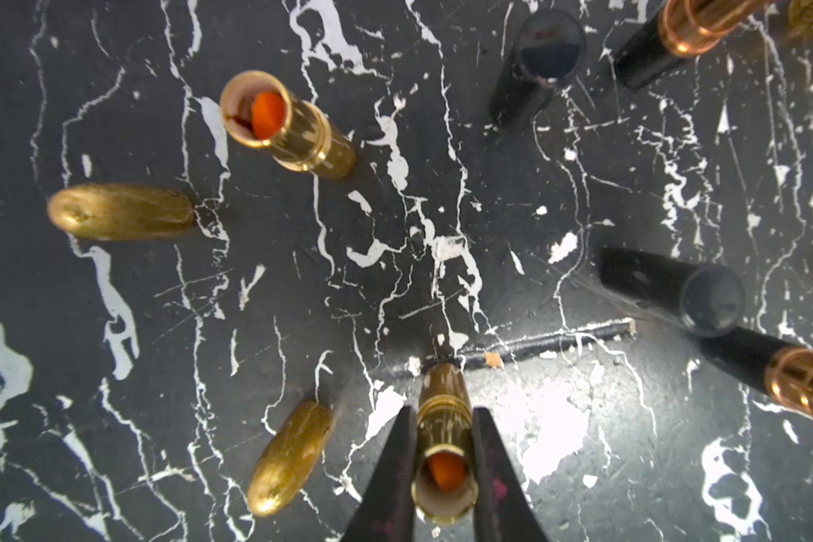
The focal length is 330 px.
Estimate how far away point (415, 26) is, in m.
0.131
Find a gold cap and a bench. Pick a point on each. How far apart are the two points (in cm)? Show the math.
Gold cap: at (290, 457), depth ≈ 11.3 cm
Bench: at (499, 196), depth ≈ 13.5 cm
Offset across the image ≈ 11.4 cm
Depth offset = 13.5 - 11.3 = 2.2 cm
Distance = sqrt(offset across the image^2 + depth offset^2) = sqrt(11.4^2 + 2.2^2) = 11.6 cm
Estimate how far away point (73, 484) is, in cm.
13.8
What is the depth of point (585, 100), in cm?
13.4
